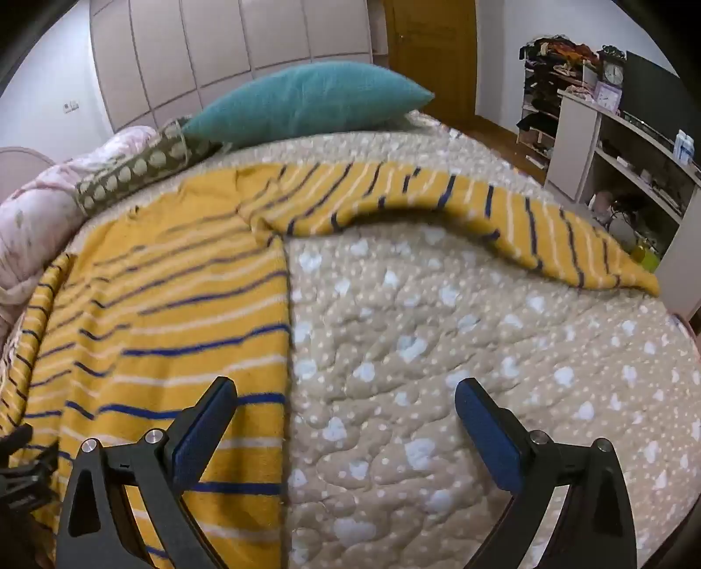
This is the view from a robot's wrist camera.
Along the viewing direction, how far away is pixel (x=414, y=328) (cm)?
15.0 cm.
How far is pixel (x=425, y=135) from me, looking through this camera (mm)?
347 mm.
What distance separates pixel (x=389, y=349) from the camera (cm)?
14.3 cm.
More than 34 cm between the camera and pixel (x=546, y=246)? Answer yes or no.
No.
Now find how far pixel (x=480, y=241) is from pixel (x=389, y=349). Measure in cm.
11.7 cm.
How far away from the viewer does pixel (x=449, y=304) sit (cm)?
15.8 cm.
